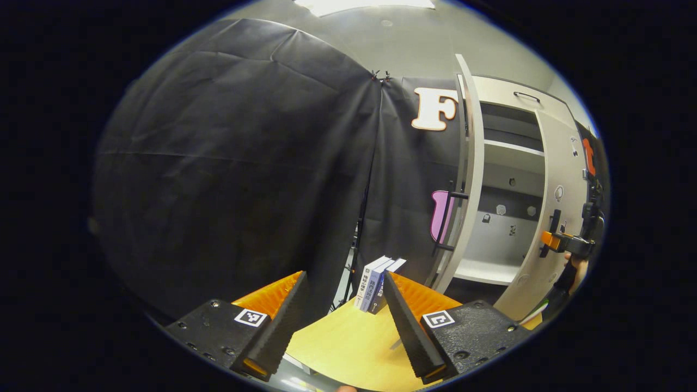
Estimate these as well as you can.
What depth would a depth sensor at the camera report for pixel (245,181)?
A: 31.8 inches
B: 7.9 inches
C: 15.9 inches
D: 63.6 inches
C

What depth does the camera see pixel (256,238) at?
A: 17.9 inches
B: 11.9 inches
A

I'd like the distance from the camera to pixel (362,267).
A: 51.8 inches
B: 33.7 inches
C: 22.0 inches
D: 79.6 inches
B

